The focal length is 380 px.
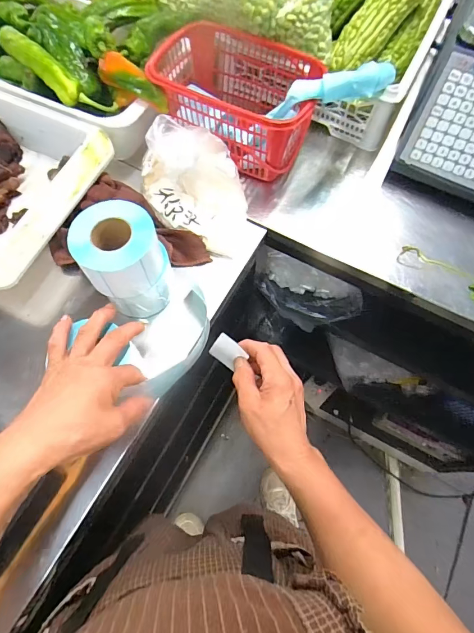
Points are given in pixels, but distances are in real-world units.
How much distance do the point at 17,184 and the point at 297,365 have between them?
0.93 m

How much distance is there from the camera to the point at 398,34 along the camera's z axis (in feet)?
1.86

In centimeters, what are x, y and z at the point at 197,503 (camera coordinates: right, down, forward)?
(-13.0, 62.4, 125.9)

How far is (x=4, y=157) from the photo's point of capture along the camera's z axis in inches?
21.52

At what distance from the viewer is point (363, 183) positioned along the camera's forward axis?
0.59 m

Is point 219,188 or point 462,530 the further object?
point 462,530

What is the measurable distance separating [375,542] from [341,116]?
581 millimetres

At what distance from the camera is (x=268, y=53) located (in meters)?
0.54

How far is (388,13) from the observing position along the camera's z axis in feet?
1.76

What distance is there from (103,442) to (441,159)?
0.56 metres

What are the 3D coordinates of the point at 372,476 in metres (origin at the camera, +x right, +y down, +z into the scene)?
(0.470, 0.556, 1.306)

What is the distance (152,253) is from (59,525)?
0.29 metres

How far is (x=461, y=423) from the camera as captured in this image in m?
0.95

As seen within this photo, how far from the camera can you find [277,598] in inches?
9.58

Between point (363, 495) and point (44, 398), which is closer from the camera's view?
point (44, 398)

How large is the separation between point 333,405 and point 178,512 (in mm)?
612

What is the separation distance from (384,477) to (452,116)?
46.04 inches

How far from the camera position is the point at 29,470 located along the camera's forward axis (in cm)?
27.6

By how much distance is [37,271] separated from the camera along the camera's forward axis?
479 millimetres

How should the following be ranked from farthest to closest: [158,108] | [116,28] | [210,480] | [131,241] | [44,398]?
[210,480], [116,28], [158,108], [131,241], [44,398]

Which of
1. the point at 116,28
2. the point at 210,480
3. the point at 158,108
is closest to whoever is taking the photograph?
the point at 158,108

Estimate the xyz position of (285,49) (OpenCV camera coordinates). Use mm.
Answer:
(66, -367, 518)

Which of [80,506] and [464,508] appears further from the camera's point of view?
[464,508]
